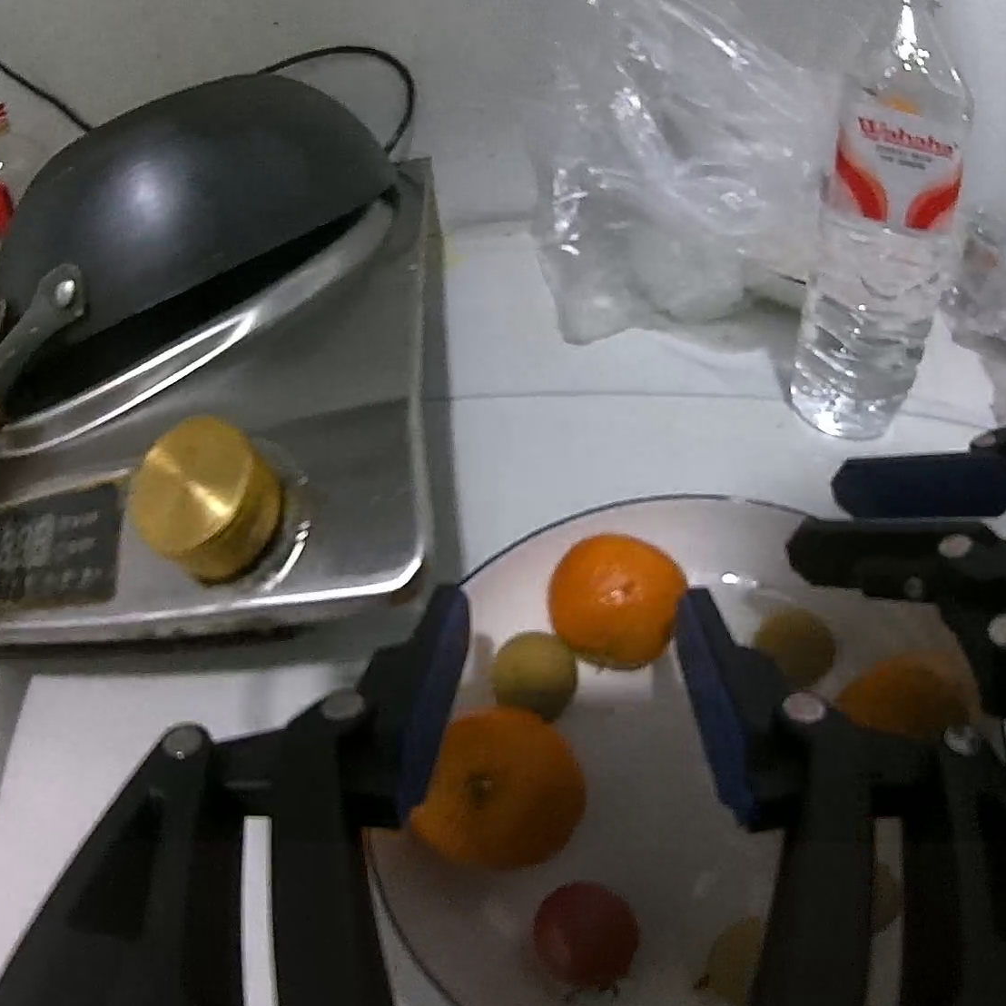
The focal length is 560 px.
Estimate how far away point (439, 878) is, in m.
0.105
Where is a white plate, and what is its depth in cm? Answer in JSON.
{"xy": [654, 837], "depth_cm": 12.5}
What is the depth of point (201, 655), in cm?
17.6
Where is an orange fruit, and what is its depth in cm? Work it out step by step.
Pixel: (614, 591)
Opposite edges: (594, 661), (633, 537)
Span in the image = sqrt((633 - 594)^2 + (661 - 537)^2) = 130 px
Physical span ≈ 3.7 cm
Depth = focal length * physical span / span in the image = 560 * 3.7 / 130 = 15.9 cm
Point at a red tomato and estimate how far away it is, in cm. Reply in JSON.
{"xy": [583, 932], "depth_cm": 9.0}
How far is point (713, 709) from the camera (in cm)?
8.4
